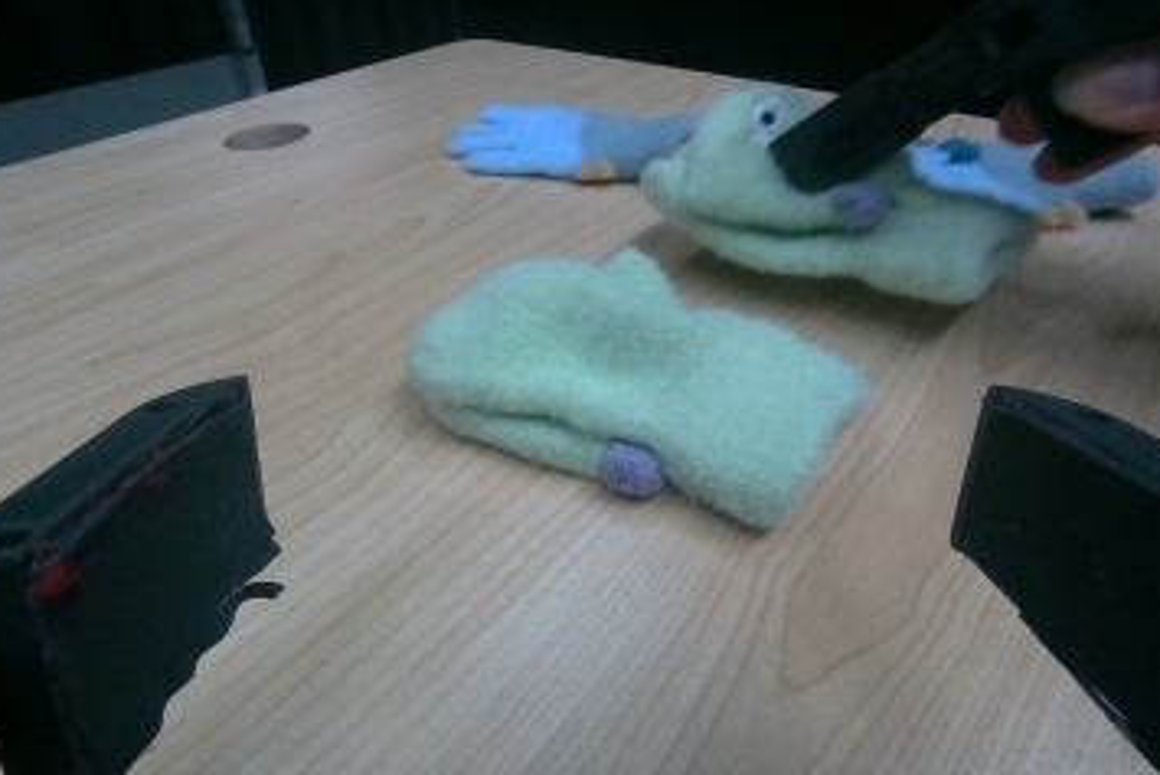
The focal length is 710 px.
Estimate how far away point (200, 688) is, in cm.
14.0
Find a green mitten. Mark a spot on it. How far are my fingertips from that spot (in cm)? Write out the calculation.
Where the fingertips would meet: at (602, 430), depth ≈ 11.4 cm
Green mitten: at (635, 390), depth ≈ 17.9 cm
Ahead = object depth − fingertip depth = 17.9 − 11.4 = 6.5 cm
Right of the fingertips ≈ 1.4 cm
Down from the fingertips ≈ -0.6 cm
Total distance = √(ahead² + right² + down²) = √(6.5² + 1.4² + (-0.6)²) = 6.7 cm
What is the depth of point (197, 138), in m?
0.420
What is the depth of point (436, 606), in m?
0.153
